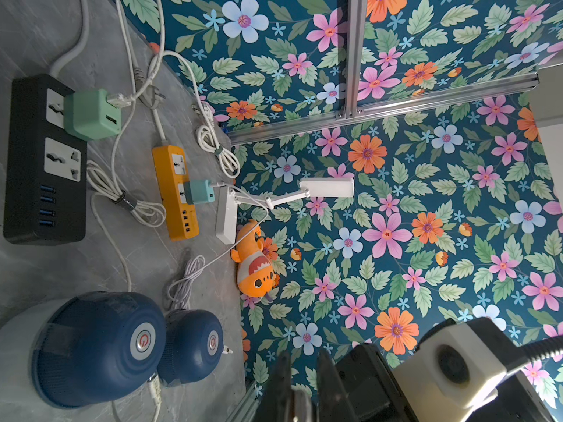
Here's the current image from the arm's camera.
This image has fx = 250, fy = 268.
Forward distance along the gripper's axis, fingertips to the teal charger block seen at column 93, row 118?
8.3 inches
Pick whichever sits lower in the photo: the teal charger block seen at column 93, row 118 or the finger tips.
The finger tips
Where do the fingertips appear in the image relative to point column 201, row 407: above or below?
Above
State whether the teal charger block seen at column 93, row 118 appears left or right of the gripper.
Left
